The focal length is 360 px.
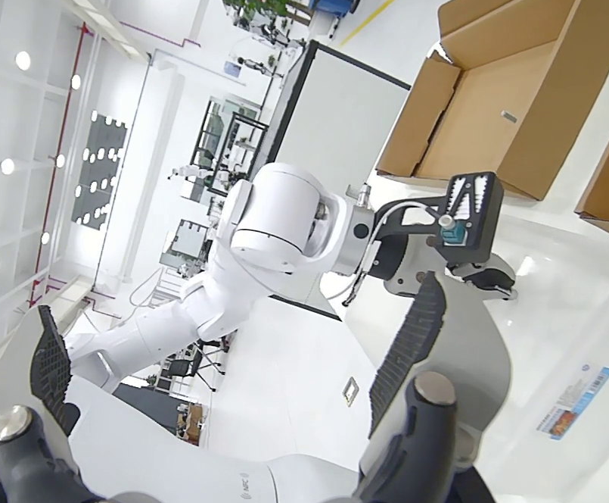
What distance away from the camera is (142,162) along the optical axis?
17.896 feet

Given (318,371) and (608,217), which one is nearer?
(608,217)

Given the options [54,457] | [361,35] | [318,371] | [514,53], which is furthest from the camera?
[361,35]

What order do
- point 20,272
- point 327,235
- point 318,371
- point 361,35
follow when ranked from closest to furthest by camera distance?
1. point 327,235
2. point 318,371
3. point 361,35
4. point 20,272

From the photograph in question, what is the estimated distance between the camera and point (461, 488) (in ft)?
0.25

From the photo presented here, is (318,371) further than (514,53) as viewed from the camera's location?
Yes

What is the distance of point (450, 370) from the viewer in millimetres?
82

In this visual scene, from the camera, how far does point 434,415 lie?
7.2 cm

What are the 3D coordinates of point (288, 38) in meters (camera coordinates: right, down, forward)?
(-0.241, -2.711, 4.857)

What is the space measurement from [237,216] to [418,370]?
31.2 centimetres

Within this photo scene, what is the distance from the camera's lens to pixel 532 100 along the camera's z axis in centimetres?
40.5

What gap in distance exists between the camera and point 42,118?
4.58 meters

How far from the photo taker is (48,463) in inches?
2.25

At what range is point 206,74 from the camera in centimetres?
533.5

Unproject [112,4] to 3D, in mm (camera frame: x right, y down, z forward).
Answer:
(-2743, -3543, 5005)

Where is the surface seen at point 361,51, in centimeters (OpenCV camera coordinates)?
(53.6, -196.2, 385.3)

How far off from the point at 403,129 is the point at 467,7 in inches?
8.78

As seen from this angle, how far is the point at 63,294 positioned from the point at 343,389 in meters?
5.53

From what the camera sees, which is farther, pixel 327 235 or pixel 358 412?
pixel 358 412

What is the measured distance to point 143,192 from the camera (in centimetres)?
554.5

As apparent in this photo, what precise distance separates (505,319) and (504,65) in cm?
39.2

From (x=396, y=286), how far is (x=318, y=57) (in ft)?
2.92

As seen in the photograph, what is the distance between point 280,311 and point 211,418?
6.001 feet
